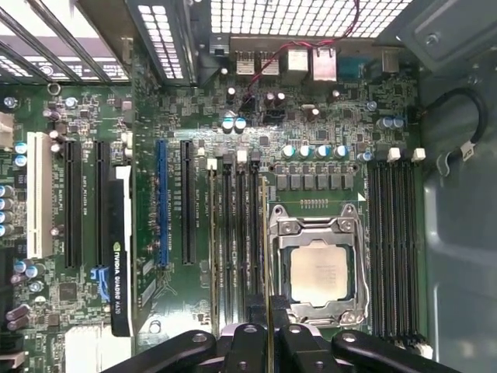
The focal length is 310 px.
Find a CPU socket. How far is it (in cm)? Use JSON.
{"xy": [316, 259], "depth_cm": 22.8}
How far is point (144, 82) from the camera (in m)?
0.175
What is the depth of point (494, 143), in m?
0.185
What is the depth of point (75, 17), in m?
0.145
